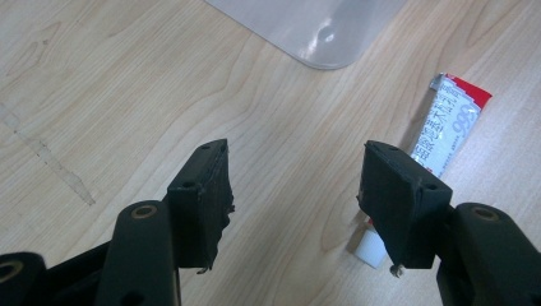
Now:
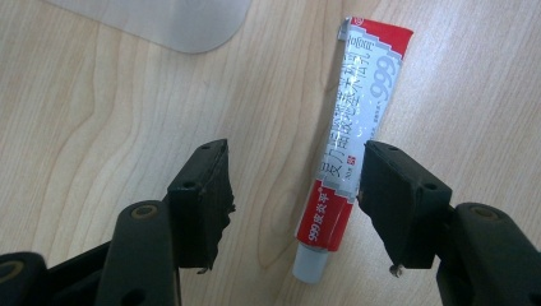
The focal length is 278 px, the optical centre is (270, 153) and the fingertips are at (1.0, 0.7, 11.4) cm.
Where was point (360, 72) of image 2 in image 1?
[447, 110]
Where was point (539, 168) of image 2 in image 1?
out of view
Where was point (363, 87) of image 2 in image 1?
[447, 121]
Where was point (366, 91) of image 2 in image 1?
[449, 124]
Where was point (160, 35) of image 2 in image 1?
[293, 48]
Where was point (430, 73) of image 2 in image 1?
[501, 130]
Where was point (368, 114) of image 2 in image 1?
[447, 141]
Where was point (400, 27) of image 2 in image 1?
[481, 89]
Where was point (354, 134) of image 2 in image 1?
[434, 152]
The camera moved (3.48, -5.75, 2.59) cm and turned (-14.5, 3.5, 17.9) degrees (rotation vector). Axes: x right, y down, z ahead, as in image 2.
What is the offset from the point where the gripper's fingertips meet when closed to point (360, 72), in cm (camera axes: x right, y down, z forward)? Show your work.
In image 1: (447, 110)
Lens distortion: small
Corrected for the turn = (447, 110) rotated by (14.5, -3.5, -17.9) degrees = (406, -18)
Shift in y = -18 - 72 = -90 px
Pixels from centre = -18 - 153 = -171 px
Depth = (focal length * move down - pixels from centre * move ahead) / shift = (278 * (-5.75) - (-171) * 2.59) / (-90) = (-1598.5 - (-442.89)) / (-90) = -1155.61 / (-90) = 12.8 cm
Right of the camera = (x - centre x) * depth / focal length = (360 - 270) * 12.8 / 278 = 4.1 cm
Down from the camera = (y - centre y) * depth / focal length = (72 - 153) * 12.8 / 278 = -3.7 cm
From the fingertips = (right, down, depth) - fingertips = (4.1, -3.7, 12.8) - (1.0, 0.7, 11.4) = (3.1, -4.4, 1.4) cm
If I closed now, would that point be between the fingertips? no
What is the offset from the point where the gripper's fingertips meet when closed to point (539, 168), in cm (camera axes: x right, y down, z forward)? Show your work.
In image 1: out of view, so can't triangulate
Estimated depth: about 13.4 cm
Right of the camera: about 13.1 cm
Down from the camera: about 0.8 cm
From the fingertips = (right, down, depth) - fingertips = (13.1, 0.8, 13.4) - (1.0, 0.7, 11.4) = (12.1, 0.1, 2.0) cm
If I closed now, would that point be between the fingertips? no
